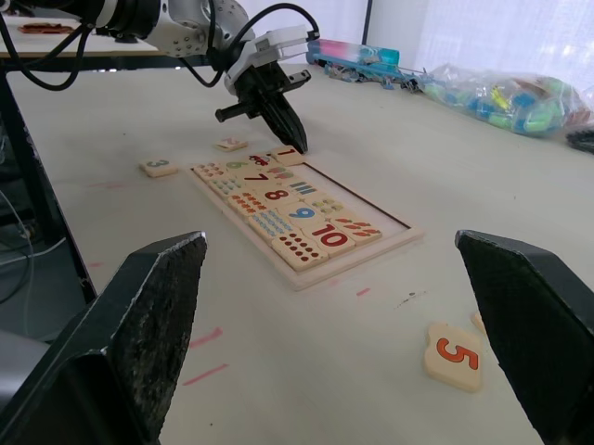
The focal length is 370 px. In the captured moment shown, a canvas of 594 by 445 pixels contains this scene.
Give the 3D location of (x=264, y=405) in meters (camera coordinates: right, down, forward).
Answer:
(-0.015, 0.084, 0.163)

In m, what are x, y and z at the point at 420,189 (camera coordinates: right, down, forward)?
(0.125, -0.032, 0.365)

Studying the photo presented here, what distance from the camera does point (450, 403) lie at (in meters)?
0.170

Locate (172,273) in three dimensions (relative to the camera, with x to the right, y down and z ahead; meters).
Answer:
(-0.028, 0.012, 0.079)

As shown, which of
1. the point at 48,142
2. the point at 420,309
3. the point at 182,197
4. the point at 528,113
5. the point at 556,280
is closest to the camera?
the point at 556,280

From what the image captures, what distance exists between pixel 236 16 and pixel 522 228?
362mm

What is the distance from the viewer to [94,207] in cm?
29.4

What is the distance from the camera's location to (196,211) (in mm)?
299

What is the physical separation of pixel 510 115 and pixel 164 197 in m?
0.542

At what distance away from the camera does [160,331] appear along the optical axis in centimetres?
7.1

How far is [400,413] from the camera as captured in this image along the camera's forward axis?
16.5 centimetres

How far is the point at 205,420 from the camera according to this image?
15.5cm

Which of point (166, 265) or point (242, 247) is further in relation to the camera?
point (242, 247)

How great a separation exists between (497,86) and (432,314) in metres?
0.541

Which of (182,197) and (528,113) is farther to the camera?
(528,113)

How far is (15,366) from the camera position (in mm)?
333

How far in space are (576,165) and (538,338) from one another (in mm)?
518

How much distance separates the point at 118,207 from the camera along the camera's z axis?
0.297m

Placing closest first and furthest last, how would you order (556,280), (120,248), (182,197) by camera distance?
(556,280)
(120,248)
(182,197)

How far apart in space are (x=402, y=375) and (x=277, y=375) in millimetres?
63

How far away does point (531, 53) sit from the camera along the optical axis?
29.58 inches

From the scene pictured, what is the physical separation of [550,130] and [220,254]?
0.538 meters
